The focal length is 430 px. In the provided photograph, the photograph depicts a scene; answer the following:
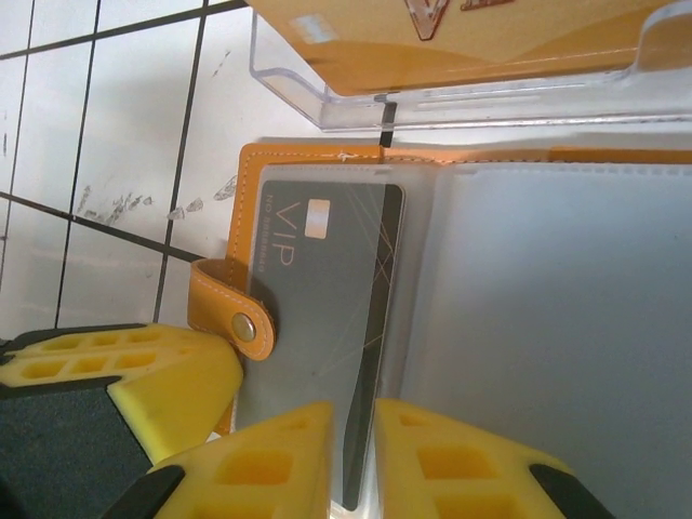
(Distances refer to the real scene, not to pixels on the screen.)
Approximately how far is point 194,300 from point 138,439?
0.156 feet

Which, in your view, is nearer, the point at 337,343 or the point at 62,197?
the point at 337,343

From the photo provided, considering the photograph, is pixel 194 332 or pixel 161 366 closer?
pixel 161 366

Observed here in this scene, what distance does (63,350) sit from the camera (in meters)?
0.129

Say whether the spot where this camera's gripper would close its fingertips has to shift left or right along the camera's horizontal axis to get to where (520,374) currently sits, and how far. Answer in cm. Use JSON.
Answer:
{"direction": "right", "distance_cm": 3.5}

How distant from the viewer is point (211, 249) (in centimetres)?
16.4

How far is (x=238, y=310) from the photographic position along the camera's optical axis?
0.131 meters

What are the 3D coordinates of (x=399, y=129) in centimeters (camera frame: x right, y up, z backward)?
(1.5, 3.7, -11.7)

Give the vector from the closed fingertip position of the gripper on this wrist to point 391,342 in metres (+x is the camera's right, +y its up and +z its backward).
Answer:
(0.009, 0.015, -0.013)

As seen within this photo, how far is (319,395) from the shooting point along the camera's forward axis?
0.119 m

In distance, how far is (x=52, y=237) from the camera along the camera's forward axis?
0.253m

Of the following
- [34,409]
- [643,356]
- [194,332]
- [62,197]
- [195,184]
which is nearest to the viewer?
[643,356]

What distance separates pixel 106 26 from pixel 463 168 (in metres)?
0.222

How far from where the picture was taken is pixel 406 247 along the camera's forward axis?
105mm

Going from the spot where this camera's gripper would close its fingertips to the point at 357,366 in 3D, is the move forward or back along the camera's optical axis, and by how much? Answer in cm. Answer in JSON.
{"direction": "forward", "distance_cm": 1.8}

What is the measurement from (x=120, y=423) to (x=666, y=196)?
133mm

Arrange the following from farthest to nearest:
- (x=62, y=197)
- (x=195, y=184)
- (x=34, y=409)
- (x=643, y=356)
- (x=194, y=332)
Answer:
1. (x=62, y=197)
2. (x=195, y=184)
3. (x=194, y=332)
4. (x=34, y=409)
5. (x=643, y=356)

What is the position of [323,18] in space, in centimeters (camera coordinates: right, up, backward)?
(-0.5, 5.6, -9.6)

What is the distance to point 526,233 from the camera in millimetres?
91

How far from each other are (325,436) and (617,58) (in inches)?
3.61

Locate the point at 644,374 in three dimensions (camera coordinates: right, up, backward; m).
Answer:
(0.056, -0.021, -0.078)

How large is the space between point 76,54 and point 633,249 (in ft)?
0.956

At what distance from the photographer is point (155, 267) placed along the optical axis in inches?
7.37

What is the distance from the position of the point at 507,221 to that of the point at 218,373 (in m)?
0.094

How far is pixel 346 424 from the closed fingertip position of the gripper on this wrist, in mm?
21

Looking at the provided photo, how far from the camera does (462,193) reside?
9.9cm
